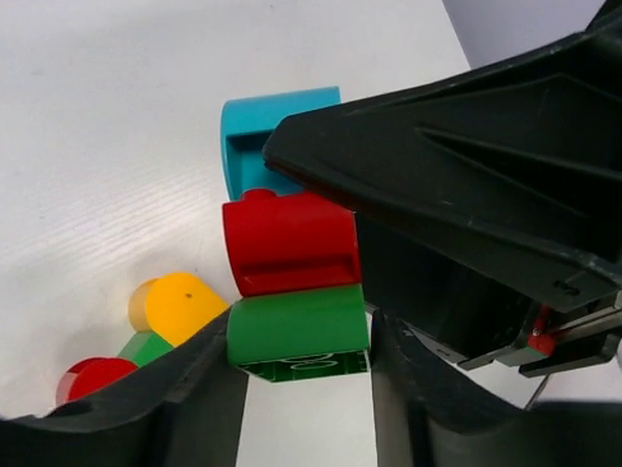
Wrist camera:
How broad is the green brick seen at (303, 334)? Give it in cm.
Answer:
Maybe 3.1 cm.
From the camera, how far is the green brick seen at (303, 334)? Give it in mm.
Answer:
That's 109 mm.
